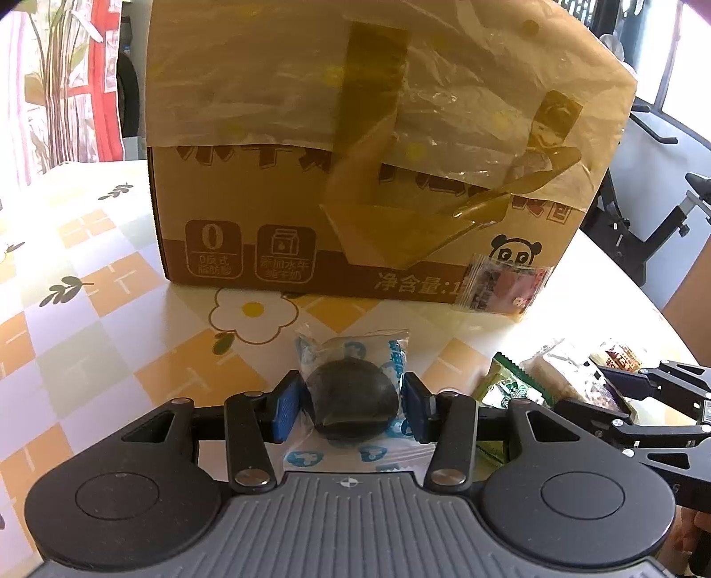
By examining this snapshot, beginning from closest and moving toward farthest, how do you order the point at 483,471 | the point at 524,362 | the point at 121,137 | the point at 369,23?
the point at 369,23, the point at 483,471, the point at 524,362, the point at 121,137

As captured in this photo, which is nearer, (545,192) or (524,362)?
(545,192)

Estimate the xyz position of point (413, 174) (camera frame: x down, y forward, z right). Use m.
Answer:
(-0.065, 0.159, 0.032)

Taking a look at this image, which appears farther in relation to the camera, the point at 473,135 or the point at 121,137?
the point at 121,137

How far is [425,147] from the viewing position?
0.15 meters

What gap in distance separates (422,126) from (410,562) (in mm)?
166

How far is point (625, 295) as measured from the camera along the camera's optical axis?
0.33m

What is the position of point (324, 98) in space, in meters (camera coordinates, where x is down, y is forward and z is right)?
(-0.095, 0.134, -0.012)

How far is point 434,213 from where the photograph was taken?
17.2 cm

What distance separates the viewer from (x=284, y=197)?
0.554 ft

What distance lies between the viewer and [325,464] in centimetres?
13.5

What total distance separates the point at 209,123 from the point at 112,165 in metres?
0.35

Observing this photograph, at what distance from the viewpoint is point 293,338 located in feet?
0.63

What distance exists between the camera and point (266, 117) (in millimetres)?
138

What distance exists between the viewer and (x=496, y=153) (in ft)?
0.50

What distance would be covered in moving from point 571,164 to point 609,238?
129.2 centimetres

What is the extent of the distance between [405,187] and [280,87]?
81 mm

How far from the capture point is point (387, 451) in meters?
0.14

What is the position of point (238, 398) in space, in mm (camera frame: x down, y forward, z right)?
(30, 97, -35)

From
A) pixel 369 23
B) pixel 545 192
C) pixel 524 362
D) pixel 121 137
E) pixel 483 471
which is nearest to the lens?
pixel 369 23

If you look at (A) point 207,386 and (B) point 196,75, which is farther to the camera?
(A) point 207,386

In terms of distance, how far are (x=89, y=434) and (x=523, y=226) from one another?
0.924 ft

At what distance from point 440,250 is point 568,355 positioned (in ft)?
0.37
